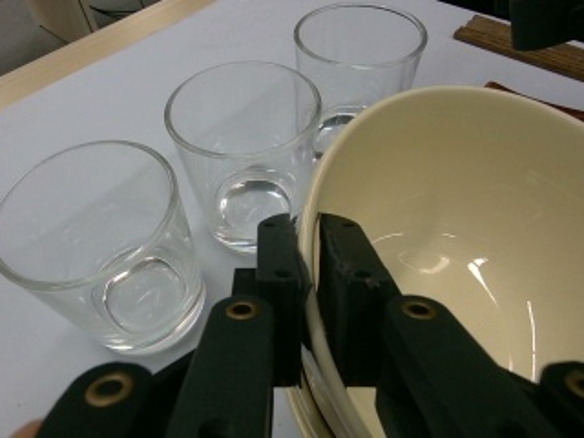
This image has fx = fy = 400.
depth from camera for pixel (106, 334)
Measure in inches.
6.8 in
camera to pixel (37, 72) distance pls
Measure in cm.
40.2 cm
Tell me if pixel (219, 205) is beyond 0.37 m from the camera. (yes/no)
no
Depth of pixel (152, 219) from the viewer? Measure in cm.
20.7 cm
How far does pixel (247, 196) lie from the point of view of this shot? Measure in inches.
7.5 in
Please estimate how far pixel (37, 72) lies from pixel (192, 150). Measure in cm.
34.9 cm
